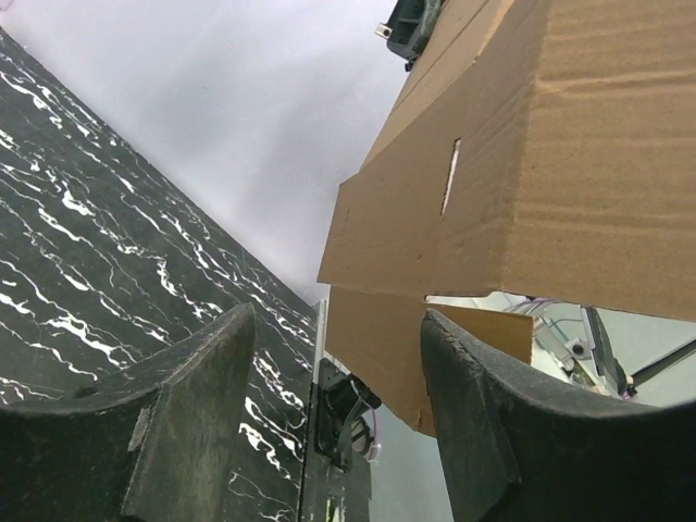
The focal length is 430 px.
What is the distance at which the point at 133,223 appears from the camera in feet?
1.935

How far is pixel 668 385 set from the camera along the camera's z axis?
2.400m

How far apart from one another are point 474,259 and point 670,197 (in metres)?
0.047

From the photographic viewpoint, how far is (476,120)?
14.2 centimetres

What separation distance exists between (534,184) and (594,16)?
4.3 cm

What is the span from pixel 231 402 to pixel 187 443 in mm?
32

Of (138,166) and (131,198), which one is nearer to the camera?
(131,198)

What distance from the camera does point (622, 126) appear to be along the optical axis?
0.097 metres

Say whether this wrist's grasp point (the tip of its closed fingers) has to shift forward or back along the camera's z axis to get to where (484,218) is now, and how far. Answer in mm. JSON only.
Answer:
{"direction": "back", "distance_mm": 31}

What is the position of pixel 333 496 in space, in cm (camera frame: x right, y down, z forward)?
(-0.9, 29.6, 53.8)

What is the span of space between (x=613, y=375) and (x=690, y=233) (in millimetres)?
981

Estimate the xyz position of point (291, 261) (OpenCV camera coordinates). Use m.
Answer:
(-0.096, -0.005, 0.857)

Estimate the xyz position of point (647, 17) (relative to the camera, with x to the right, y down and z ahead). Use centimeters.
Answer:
(7.2, -5.8, 9.9)

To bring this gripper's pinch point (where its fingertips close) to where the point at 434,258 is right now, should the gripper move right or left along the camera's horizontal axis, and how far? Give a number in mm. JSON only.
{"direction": "right", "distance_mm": 37}

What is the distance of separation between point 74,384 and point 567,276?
1.353 feet

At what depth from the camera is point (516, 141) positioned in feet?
0.357

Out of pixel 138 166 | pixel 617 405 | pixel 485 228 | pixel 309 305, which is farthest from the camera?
pixel 309 305

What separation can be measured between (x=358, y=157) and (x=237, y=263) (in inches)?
11.58

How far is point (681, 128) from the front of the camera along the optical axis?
9.2 centimetres

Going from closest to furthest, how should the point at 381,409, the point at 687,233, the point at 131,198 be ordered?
the point at 687,233
the point at 131,198
the point at 381,409

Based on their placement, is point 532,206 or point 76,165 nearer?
point 532,206

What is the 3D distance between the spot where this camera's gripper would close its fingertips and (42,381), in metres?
0.330

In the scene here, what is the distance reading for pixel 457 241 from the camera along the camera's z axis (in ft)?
0.452

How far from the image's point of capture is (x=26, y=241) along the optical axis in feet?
1.418

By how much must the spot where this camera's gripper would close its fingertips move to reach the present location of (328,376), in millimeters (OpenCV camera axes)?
(-17, 171, 567)

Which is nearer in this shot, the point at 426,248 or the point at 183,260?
the point at 426,248

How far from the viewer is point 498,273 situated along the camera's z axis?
10.3 cm
